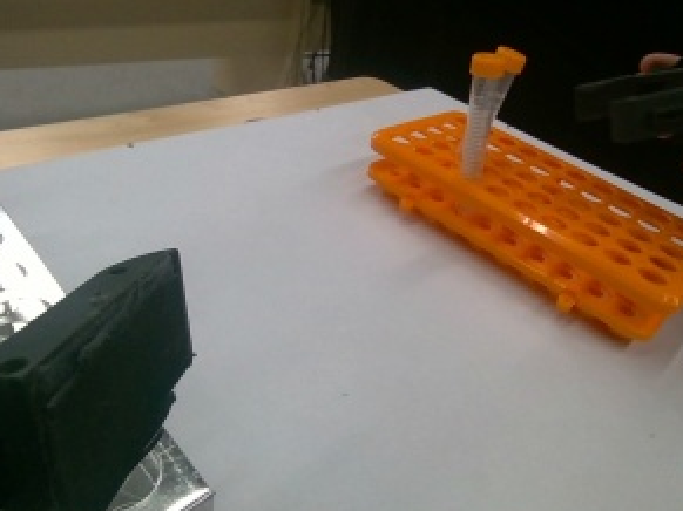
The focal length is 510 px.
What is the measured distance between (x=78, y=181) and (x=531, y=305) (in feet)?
1.060

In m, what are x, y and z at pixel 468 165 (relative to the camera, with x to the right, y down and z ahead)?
(0.089, -0.063, 0.350)

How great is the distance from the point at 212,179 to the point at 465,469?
0.280m

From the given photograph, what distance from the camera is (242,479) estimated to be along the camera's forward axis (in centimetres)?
21.2

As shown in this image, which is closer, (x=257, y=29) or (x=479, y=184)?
(x=479, y=184)

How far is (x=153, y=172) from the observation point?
0.396m

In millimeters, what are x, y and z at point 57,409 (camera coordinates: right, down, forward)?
(-32, 17, 60)

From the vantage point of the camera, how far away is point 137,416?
7.5 centimetres

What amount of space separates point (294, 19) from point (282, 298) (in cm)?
175.9

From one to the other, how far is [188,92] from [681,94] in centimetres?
206.4

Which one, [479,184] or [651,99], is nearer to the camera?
[651,99]

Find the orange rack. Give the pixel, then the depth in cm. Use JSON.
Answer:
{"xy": [592, 233], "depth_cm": 32.0}

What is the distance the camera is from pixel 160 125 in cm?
50.5

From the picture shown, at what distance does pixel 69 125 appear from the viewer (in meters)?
0.479

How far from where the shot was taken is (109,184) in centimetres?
37.2

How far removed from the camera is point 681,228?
0.345 m

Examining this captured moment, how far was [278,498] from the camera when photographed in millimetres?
207

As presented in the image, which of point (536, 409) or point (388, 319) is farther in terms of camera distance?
point (388, 319)
